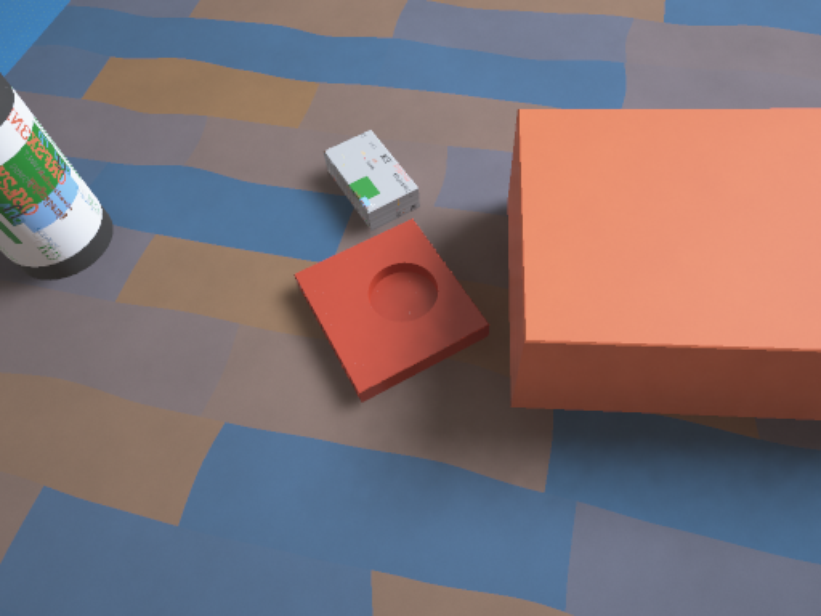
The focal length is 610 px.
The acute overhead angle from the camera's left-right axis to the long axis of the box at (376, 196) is 59 degrees.
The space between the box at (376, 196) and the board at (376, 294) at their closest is 14 mm.
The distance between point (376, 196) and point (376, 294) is 64 mm.
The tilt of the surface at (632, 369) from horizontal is 90 degrees.
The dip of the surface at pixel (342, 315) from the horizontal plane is 0 degrees.
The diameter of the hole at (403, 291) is 40 mm.
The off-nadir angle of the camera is 31 degrees.
